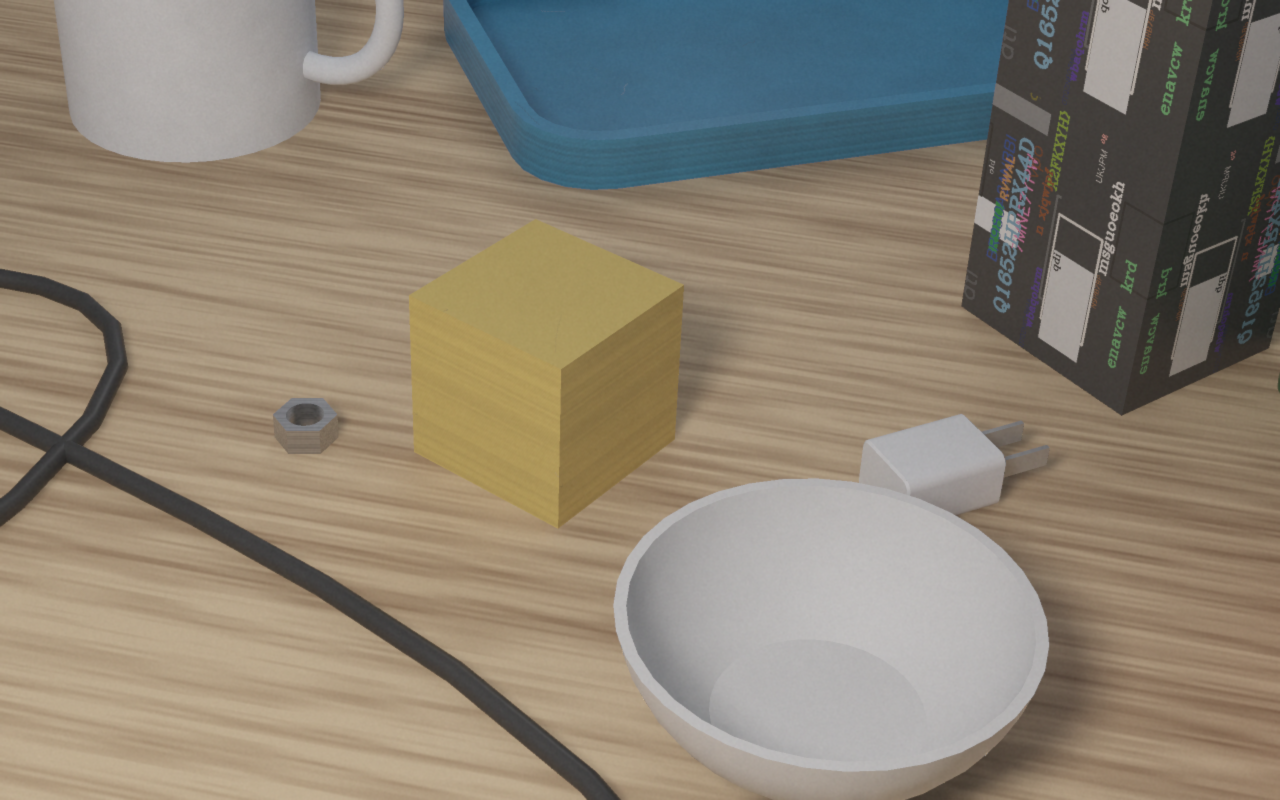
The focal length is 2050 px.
(1) Can you tell how far the block near (545, 369) is from the camera, in mm? Digits only.
Solution: 539
(2) Which has more distance from the camera: the plug near (948, 462) or point (31, 133)?
Solution: point (31, 133)
(3) Is the distance from the camera to the bowl near (829, 638) smaller than the distance from the camera to point (806, 33)? Reply YES or NO.
Solution: YES
